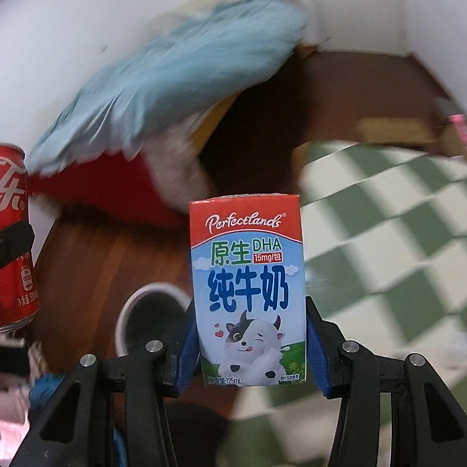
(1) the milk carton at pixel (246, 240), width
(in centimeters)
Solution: 4.8 centimeters
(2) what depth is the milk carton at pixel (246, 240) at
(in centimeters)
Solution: 10.0 centimeters
